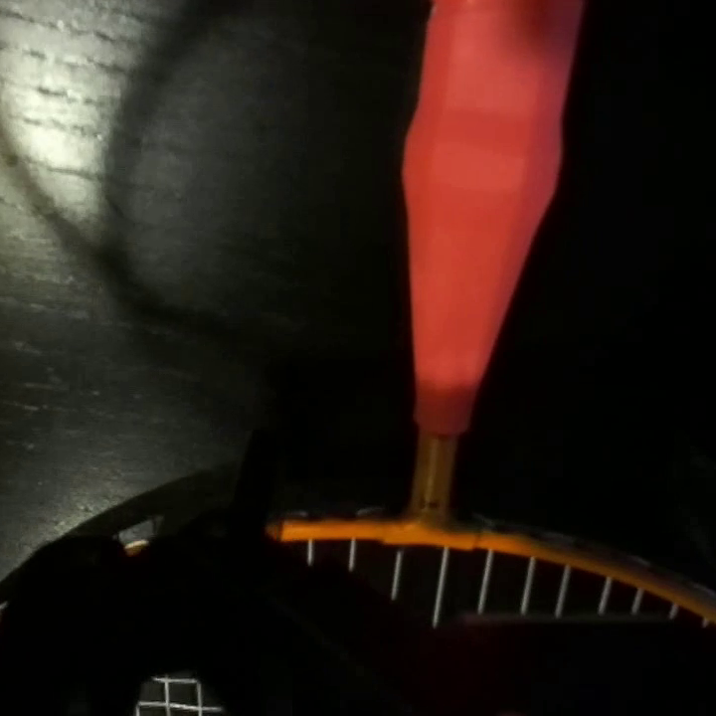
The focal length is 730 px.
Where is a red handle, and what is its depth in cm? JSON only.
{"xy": [483, 137], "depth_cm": 11.8}
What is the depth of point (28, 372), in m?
0.166
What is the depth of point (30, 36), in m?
0.137
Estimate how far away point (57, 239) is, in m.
0.153
